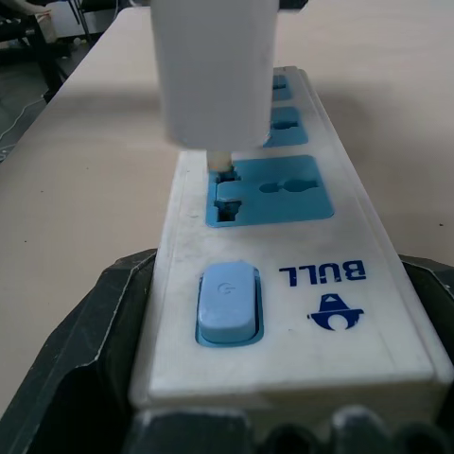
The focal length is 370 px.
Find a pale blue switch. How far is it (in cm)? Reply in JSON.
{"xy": [227, 293], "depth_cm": 7.0}
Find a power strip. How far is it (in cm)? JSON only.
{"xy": [345, 333], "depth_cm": 6.5}
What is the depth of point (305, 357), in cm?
6.3
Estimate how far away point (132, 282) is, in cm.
7.5
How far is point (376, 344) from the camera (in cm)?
6.4
